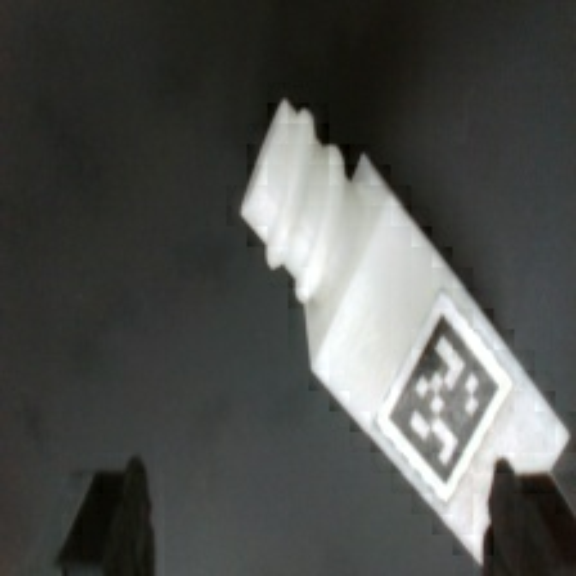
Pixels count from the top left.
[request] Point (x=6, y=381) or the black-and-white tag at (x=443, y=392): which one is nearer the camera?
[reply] The black-and-white tag at (x=443, y=392)
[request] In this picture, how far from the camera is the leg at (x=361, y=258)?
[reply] 0.095 metres
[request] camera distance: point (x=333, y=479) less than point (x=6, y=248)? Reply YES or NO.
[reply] NO
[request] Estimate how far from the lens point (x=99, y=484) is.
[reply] 0.075 metres
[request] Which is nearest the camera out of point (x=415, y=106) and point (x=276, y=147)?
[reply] Point (x=276, y=147)
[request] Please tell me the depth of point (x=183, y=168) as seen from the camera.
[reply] 0.119 metres
